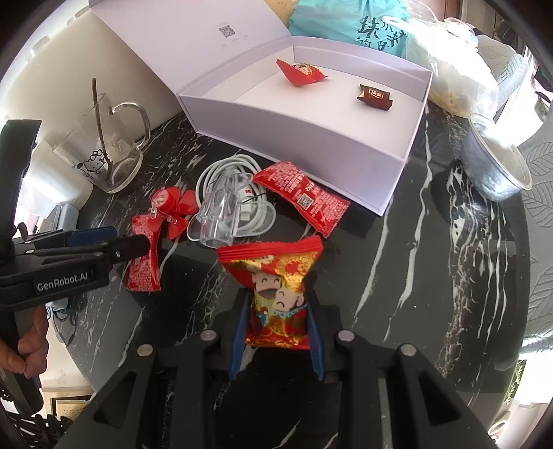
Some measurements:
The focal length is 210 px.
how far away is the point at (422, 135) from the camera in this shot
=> Depth: 19.1 cm.
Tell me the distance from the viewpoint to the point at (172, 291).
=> About 14.7 cm from the camera.
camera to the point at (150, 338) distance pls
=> That's 13.0 cm.
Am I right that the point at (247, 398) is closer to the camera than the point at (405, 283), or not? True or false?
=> true
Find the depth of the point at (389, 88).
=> Close to 23.5 cm.
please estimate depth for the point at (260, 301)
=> That's 10.5 cm.
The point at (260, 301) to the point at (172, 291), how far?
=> 8.4 cm or so.
